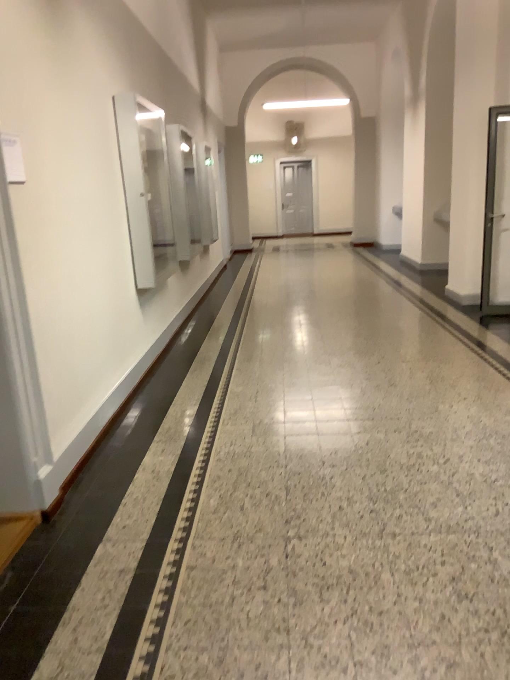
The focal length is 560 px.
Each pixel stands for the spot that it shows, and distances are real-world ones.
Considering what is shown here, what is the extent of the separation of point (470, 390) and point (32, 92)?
3.26 m

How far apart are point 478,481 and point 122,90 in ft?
12.1

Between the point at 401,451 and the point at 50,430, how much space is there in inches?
73.0

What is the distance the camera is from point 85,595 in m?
2.10

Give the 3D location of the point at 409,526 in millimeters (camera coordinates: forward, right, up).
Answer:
(2418, 660, -810)

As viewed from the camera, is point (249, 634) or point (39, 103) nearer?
point (249, 634)

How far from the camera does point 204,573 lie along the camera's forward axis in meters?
2.19

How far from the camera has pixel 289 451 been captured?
125 inches

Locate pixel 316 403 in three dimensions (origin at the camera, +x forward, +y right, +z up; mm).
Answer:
(3873, 415, -454)

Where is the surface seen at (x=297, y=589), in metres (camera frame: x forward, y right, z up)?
(2.08, 0.15, -0.93)

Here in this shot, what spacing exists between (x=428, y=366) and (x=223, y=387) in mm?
1638

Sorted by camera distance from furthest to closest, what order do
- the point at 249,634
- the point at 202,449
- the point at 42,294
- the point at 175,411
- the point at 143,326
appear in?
the point at 143,326
the point at 175,411
the point at 202,449
the point at 42,294
the point at 249,634

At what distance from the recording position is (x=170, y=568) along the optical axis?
2.23 m

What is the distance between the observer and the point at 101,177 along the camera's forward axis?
3.81 metres

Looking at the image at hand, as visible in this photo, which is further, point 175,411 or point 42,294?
point 175,411

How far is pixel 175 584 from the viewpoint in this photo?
84.4 inches

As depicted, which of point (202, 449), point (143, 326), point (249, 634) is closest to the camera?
point (249, 634)

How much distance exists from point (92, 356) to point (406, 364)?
249 cm

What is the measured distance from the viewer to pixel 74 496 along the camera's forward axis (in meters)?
2.82

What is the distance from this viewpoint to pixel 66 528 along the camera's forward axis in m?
2.55

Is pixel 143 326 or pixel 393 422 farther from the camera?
pixel 143 326

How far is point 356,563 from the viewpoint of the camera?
7.23 ft

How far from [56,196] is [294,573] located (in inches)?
87.6
